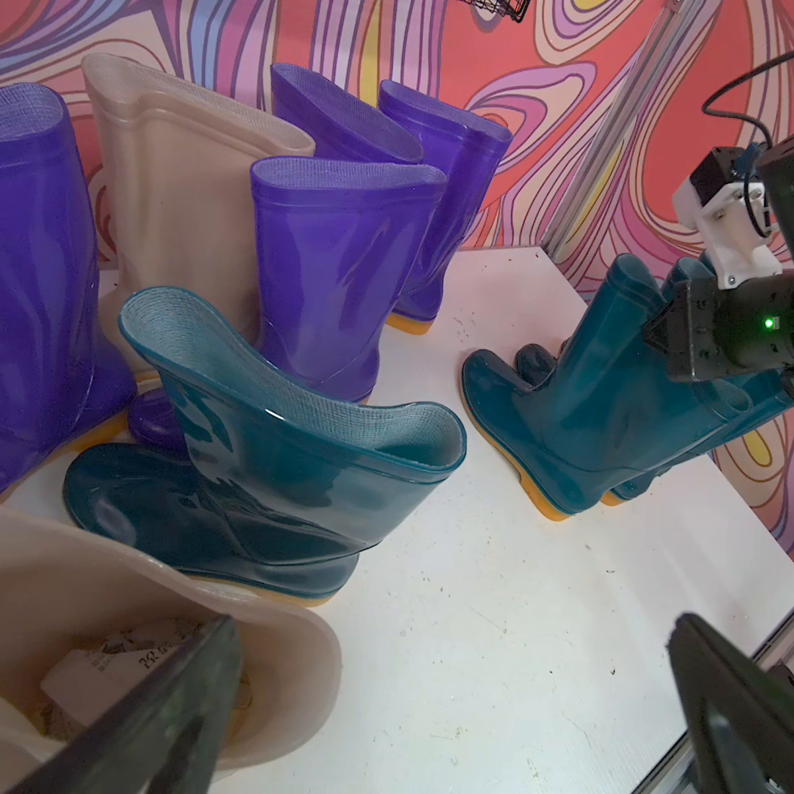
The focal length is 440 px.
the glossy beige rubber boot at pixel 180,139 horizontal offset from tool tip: 20.6 centimeters left
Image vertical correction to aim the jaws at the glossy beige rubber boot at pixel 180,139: Up
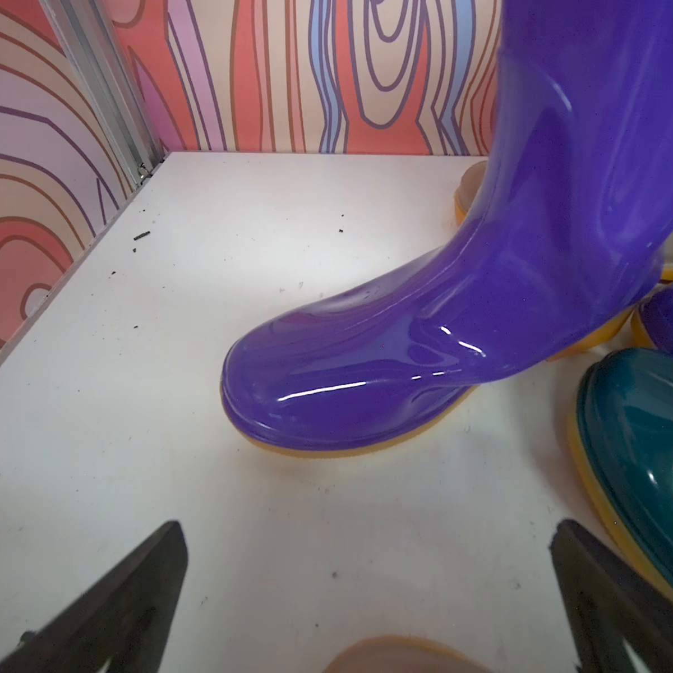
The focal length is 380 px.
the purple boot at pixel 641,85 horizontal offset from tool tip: 6.7 centimeters right
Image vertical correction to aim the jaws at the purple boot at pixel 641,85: Up
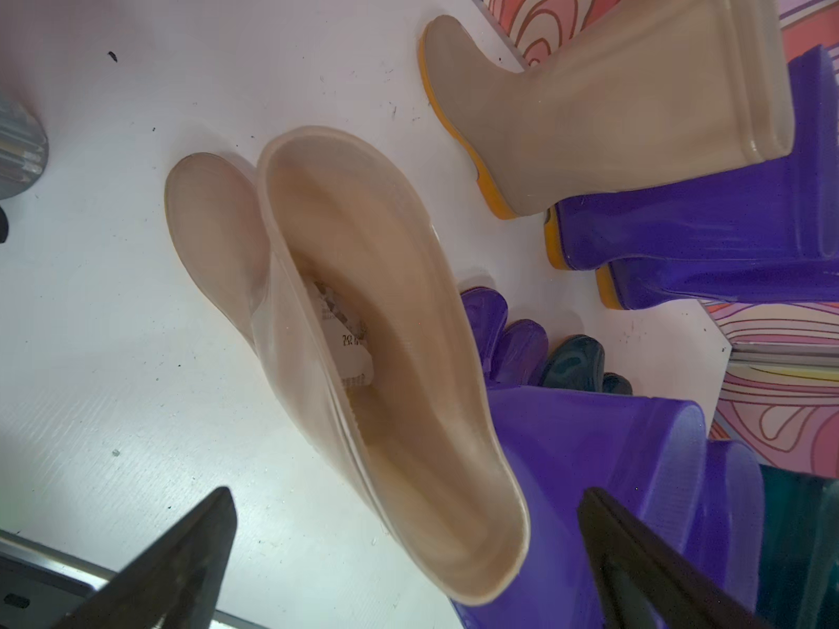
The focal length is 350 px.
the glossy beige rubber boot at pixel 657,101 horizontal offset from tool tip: 20.8 centimeters right
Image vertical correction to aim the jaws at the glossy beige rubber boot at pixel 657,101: Up
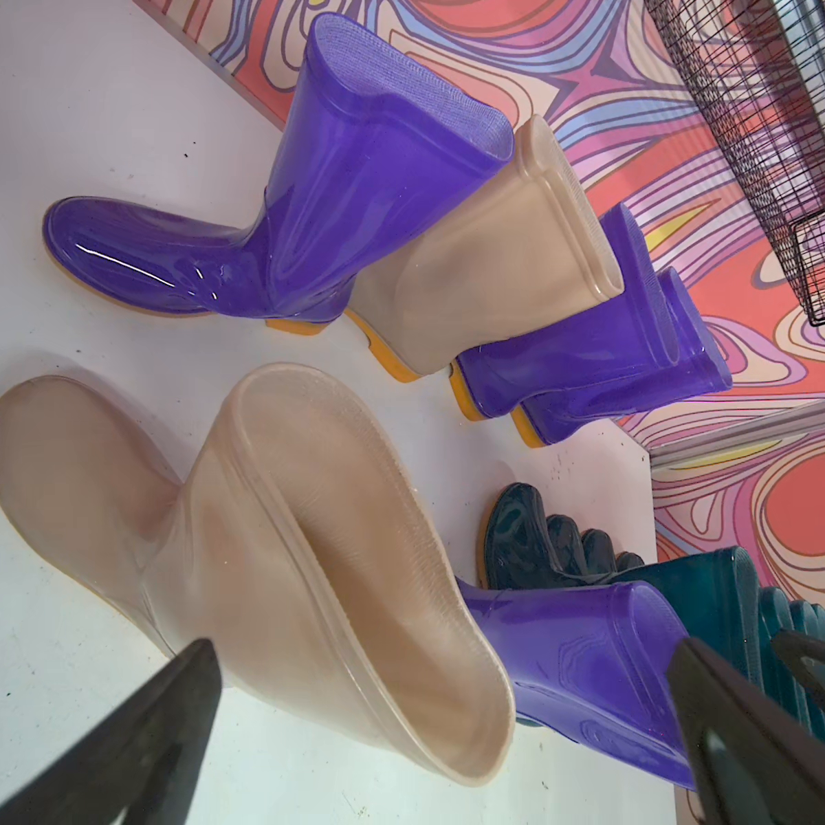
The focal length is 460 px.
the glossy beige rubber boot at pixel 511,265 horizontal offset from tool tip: 6.4 centimeters right
